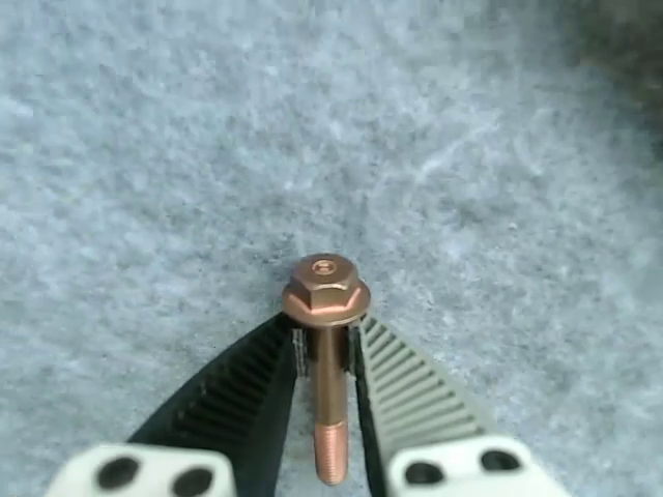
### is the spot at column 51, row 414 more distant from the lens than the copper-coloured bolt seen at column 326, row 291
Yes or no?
yes

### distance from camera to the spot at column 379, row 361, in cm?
Close to 10.3 cm.

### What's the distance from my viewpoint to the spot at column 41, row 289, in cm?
Approximately 12.7 cm.

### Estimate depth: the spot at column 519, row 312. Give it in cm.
Roughly 13.1 cm from the viewpoint.

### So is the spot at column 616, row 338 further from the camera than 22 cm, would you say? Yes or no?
no

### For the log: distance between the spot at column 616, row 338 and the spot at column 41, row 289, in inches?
Around 6.3 in.

